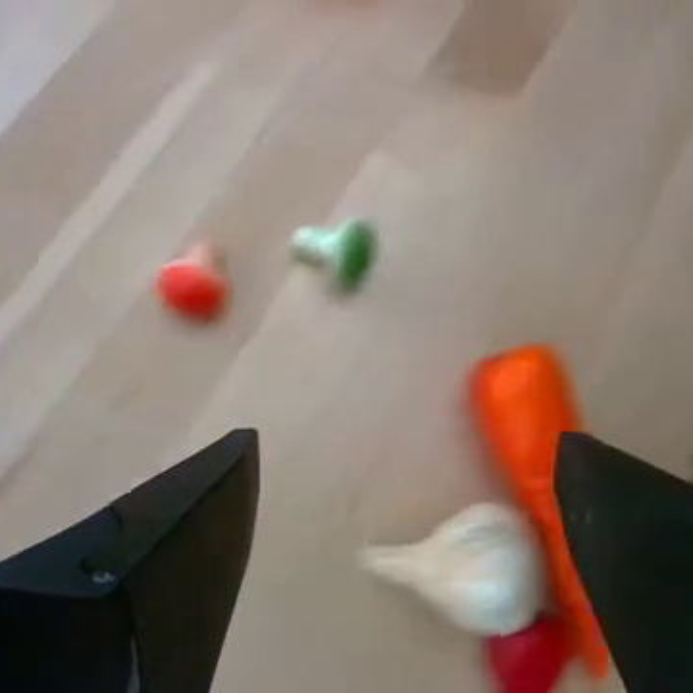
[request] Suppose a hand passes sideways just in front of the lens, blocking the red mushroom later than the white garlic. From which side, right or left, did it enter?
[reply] right
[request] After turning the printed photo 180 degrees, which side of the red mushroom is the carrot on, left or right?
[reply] left
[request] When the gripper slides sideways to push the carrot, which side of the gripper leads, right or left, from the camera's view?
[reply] right
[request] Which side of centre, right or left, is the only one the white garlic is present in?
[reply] right
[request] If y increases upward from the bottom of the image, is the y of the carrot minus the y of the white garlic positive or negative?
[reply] positive
